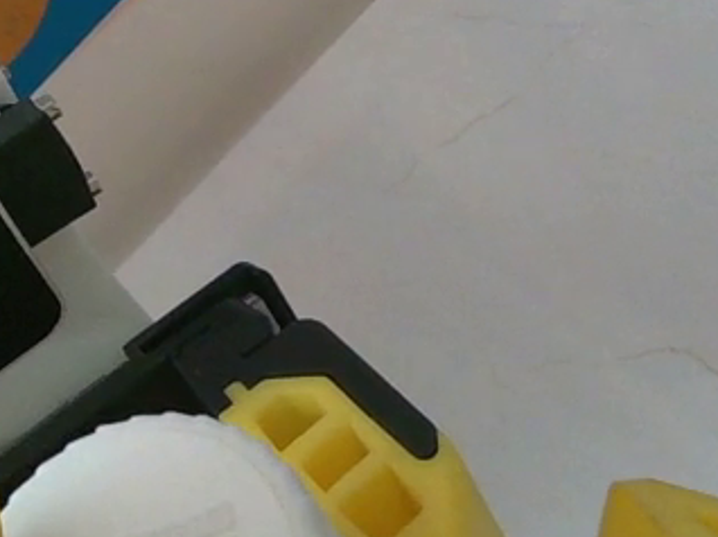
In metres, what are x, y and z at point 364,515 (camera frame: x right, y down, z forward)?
(0.001, 0.037, 0.137)

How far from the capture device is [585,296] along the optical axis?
46.4cm

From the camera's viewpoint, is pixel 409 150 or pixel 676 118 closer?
pixel 676 118

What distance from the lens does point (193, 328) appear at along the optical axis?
173 mm

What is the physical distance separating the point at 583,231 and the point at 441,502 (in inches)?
14.69

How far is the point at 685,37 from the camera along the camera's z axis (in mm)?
519

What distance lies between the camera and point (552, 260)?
0.487 meters

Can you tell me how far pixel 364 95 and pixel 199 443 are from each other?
0.582 meters

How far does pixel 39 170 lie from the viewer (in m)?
0.150

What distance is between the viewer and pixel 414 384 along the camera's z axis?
493 mm

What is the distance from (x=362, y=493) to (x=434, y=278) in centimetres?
39.1

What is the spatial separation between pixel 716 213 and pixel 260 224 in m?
0.314

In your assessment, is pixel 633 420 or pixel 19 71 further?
pixel 19 71

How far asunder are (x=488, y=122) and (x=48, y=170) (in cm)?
44.7

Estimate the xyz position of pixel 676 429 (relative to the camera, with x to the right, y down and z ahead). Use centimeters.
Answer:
(13.7, 6.9, 40.4)

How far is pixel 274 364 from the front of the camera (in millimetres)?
160

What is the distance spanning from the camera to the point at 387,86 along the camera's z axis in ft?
2.128

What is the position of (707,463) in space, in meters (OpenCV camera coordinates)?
(0.145, 0.081, 0.389)

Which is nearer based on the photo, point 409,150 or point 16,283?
point 16,283

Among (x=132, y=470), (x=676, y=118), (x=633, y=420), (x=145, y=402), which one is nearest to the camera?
(x=132, y=470)

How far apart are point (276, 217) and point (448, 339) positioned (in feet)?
0.633

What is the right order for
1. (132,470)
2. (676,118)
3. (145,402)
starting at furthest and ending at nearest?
(676,118), (145,402), (132,470)

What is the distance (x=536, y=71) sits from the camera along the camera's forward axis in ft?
1.874
